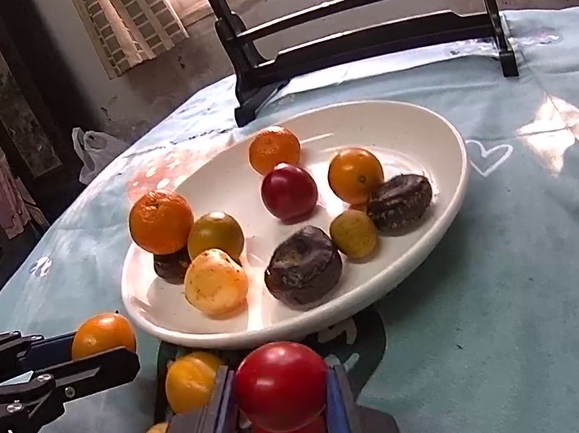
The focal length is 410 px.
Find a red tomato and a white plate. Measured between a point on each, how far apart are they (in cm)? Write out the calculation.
Red tomato: pixel (280, 382), depth ~ 11.9 cm
White plate: pixel (407, 137), depth ~ 29.7 cm
Gap in the image plane ~ 16.7 cm
Depth gap = 29.7 - 11.9 = 17.8 cm
Total distance = sqrt(gap in the image plane**2 + depth gap**2) = sqrt(16.7**2 + 17.8**2) = 24.4 cm
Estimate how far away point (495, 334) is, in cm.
17.1
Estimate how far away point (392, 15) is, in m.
0.919
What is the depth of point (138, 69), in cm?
133.7
